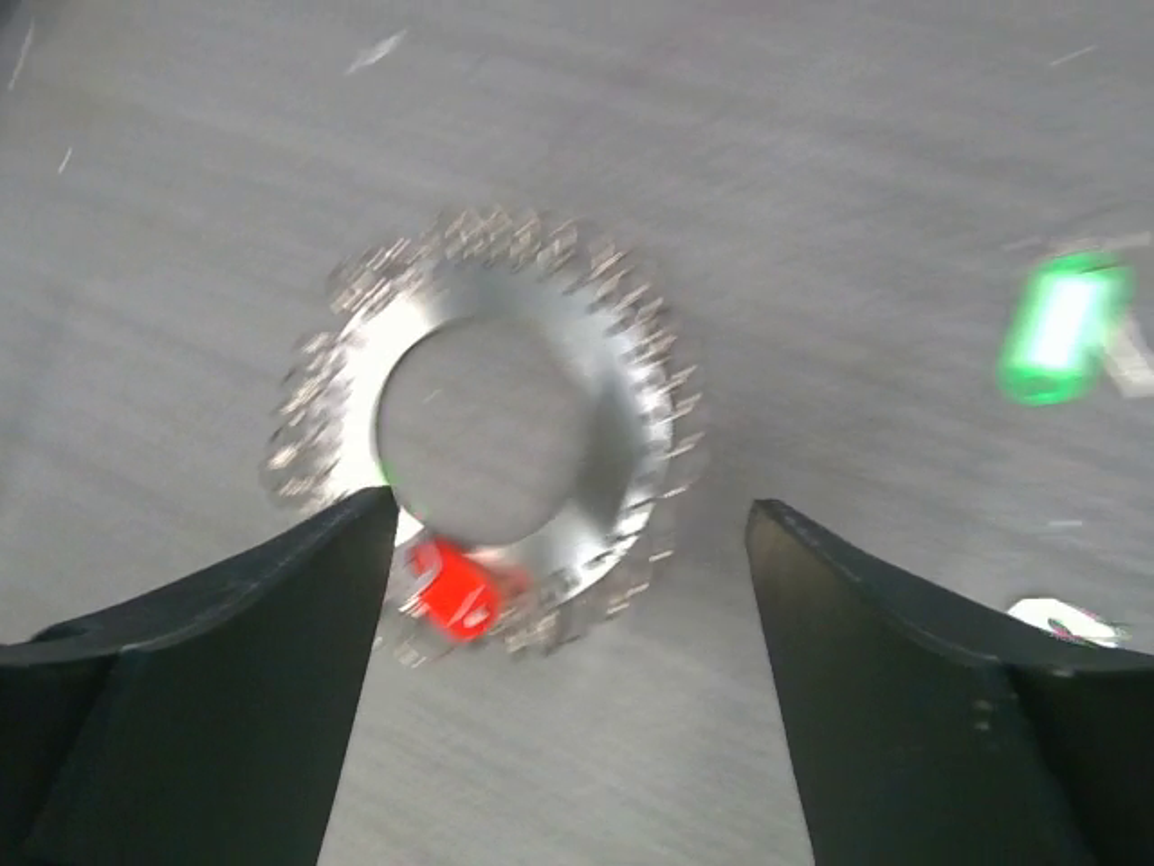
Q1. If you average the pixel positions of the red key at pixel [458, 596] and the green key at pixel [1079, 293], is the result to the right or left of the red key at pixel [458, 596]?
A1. right

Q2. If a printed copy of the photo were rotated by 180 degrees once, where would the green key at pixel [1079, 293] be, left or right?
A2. left

